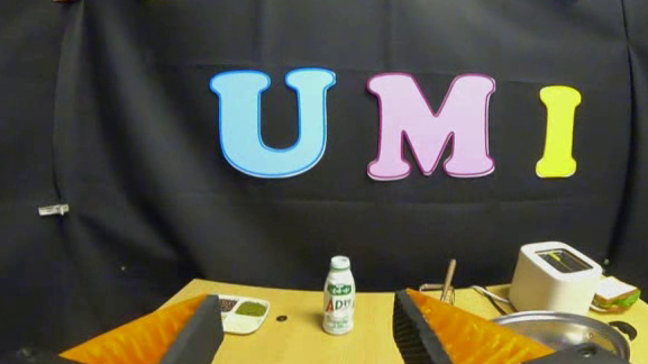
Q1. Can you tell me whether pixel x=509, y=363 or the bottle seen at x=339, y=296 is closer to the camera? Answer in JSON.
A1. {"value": "pixel x=509, y=363"}

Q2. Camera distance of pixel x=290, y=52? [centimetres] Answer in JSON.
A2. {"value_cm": 88.6}

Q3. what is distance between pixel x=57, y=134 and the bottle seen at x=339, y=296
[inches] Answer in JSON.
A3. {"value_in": 36.7}

